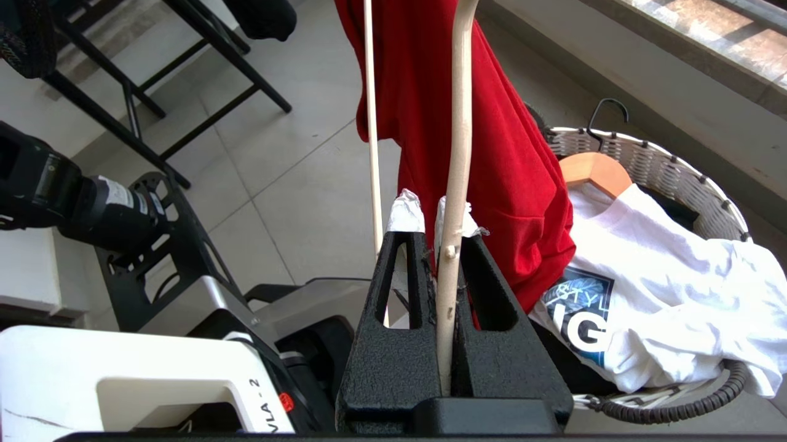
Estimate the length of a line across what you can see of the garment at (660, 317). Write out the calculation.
Real size: about 18.8 cm
Opposite edges: (624, 391), (699, 237)
Size in the image = sqrt((699 - 624)^2 + (391 - 237)^2) = 171 px
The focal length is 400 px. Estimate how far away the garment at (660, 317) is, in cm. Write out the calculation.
Depth = focal length * real size / size in the image = 400 * 18.8 / 171 = 44.0 cm
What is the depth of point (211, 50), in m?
1.48
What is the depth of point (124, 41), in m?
1.22
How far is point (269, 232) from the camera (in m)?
1.09
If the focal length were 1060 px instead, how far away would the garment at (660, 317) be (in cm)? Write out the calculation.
Depth = focal length * real size / size in the image = 1060 * 18.8 / 171 = 116.5 cm
